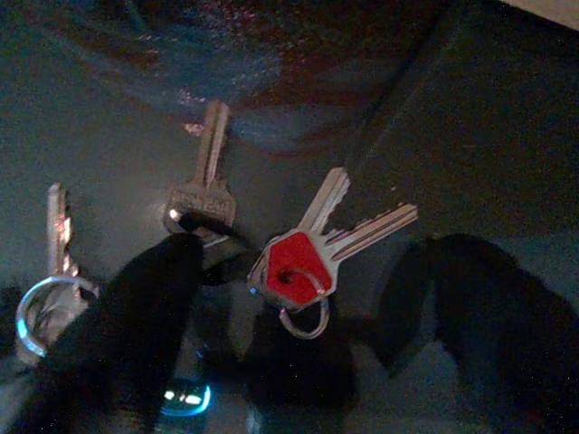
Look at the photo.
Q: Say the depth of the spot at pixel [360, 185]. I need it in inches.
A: 4.5in
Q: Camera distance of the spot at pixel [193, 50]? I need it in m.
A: 0.118m
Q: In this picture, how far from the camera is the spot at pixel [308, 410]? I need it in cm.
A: 10.8cm
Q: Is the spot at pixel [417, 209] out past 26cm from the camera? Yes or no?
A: no
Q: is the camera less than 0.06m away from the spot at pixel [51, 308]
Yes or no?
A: no
